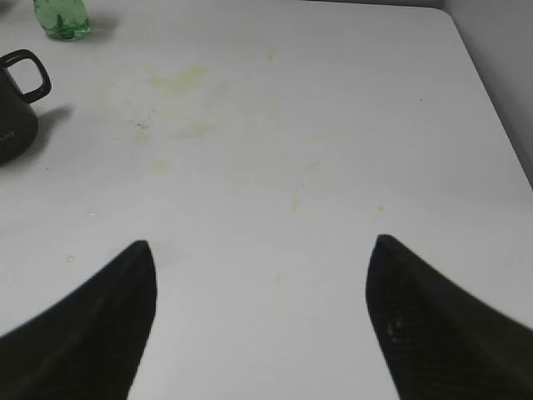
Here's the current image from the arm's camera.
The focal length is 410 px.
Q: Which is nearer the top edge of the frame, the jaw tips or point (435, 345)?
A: the jaw tips
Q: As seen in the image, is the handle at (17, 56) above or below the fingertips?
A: above
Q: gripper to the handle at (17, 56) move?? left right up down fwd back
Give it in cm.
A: 22.5 centimeters left / 2.3 centimeters up / 30.9 centimeters forward
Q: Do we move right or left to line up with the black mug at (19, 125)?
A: left
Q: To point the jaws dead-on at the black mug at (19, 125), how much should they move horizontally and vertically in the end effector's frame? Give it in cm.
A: 22.8 centimeters left / 3.8 centimeters down
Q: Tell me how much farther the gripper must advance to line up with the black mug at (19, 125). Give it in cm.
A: approximately 28.8 centimeters
